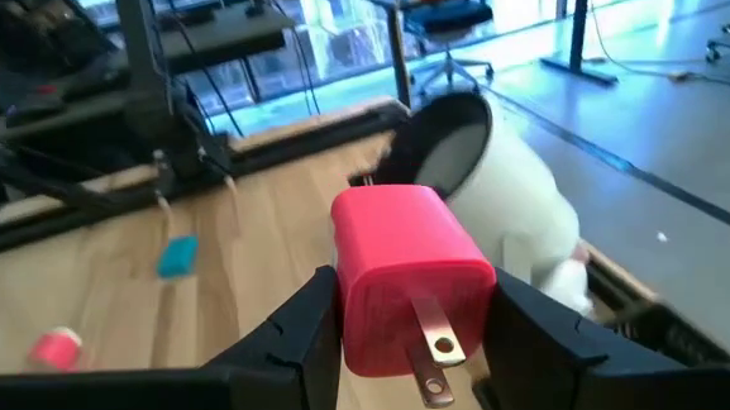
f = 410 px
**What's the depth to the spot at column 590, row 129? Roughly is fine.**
In this image, the depth of the spot at column 590, row 129 is roughly 2.3m.

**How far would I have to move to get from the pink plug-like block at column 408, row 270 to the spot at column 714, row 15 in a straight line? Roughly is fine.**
The direct distance between the pink plug-like block at column 408, row 270 and the spot at column 714, row 15 works out to 4.6m.

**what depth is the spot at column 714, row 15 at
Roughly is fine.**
From the look of it, the spot at column 714, row 15 is 3.3m from the camera.

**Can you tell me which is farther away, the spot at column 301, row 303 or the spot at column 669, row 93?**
Of the two, the spot at column 301, row 303 and the spot at column 669, row 93, the farther is the spot at column 669, row 93.

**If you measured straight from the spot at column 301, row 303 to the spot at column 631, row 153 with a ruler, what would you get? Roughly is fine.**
A string stretched from the spot at column 301, row 303 to the spot at column 631, row 153 would measure 2.4m.

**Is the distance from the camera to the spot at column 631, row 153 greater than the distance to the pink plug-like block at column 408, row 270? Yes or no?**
yes

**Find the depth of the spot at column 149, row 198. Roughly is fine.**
In this image, the depth of the spot at column 149, row 198 is roughly 0.7m.

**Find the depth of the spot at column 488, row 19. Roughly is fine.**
The depth of the spot at column 488, row 19 is 2.8m.

